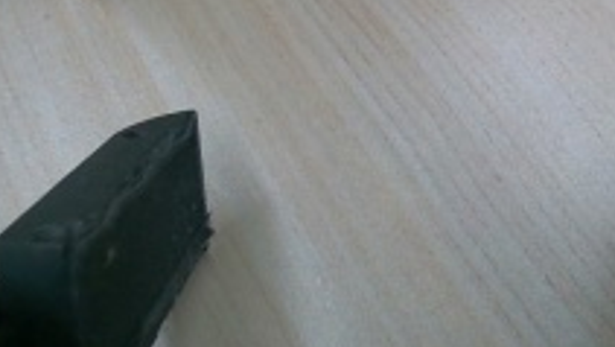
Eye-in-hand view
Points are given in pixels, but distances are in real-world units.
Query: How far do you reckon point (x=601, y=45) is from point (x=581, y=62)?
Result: Around 0.6 centimetres, point to point.
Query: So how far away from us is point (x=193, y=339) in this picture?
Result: Close to 10.2 centimetres.
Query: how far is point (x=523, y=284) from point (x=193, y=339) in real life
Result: I get 5.1 centimetres.
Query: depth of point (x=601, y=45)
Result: Approximately 11.3 centimetres.
